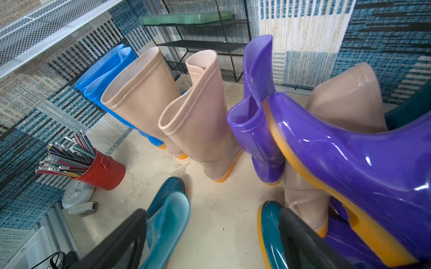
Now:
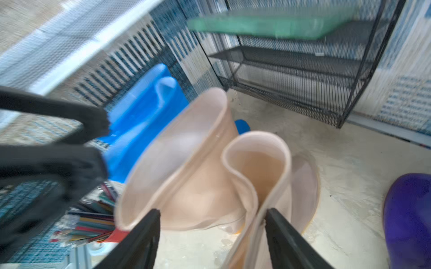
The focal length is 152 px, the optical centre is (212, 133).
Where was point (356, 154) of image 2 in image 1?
hidden
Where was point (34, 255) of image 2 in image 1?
[4, 219]
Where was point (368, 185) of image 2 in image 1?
hidden
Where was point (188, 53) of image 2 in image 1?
[143, 45]
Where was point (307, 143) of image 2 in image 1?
[229, 100]
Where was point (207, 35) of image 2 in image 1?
[157, 32]
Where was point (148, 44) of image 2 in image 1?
[109, 35]
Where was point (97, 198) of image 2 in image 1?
[73, 148]
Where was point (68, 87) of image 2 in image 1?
[43, 62]
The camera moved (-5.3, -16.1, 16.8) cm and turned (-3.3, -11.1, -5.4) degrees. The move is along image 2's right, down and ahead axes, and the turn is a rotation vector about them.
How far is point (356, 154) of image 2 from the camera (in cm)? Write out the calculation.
In image 1: hidden, so can't triangulate
Depth: about 32.5 cm
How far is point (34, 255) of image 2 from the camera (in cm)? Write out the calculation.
In image 1: (4, 219)
Lens distortion: small, but non-square pixels can throw off triangulation
Depth: about 42.5 cm
